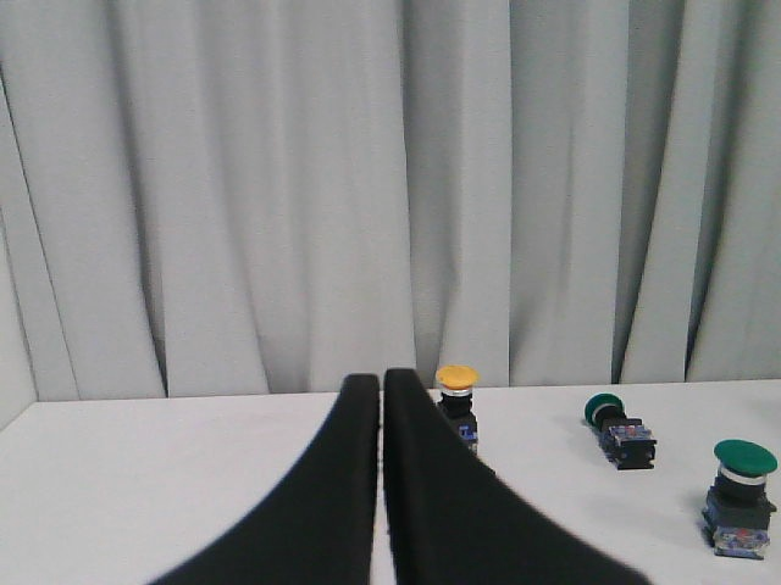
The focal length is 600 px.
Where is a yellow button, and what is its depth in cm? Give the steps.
Pixel: (454, 377)
Edges: (436, 377), (478, 377)
Size in pixels = 478 - 436 = 42 px
Real size ~ 3.9 cm
Distance = focal length * real size / size in pixels = 600 * 3.9 / 42 = 55.7 cm
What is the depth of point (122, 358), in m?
0.662
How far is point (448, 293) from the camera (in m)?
0.656
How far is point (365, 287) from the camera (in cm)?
64.9
